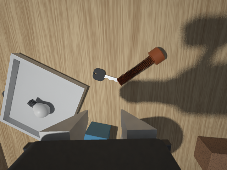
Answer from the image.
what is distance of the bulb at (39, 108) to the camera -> The bulb at (39, 108) sits about 22.0 centimeters away.
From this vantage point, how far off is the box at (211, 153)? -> Its depth is about 17.9 centimeters.
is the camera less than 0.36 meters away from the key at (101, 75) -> Yes.
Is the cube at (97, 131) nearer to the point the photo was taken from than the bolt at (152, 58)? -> No.
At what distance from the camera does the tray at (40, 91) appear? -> 23.9 centimeters from the camera.
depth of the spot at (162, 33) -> The depth is 18.3 centimeters.
